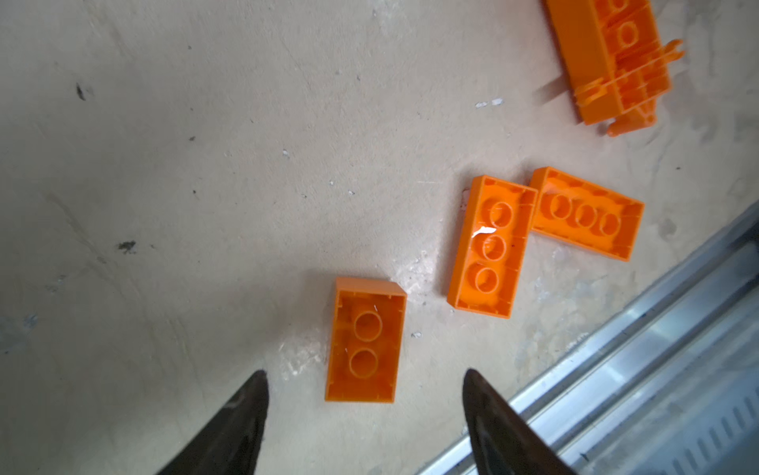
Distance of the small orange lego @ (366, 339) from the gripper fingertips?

Distance is 2.6 centimeters.

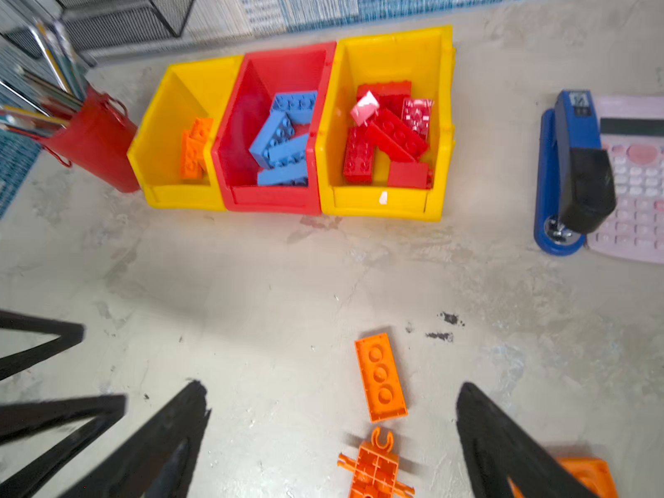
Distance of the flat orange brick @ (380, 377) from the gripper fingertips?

Distance is 17.4 centimeters.

